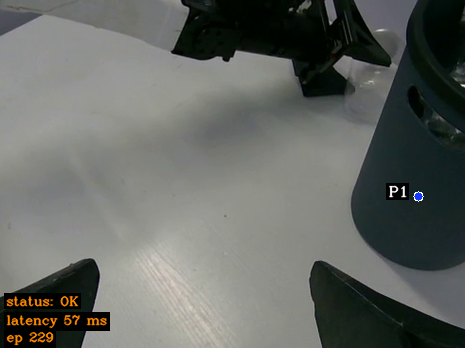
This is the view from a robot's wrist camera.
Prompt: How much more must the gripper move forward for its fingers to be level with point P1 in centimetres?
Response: approximately 14.3 centimetres

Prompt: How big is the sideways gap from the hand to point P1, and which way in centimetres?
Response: right: 18.0 centimetres

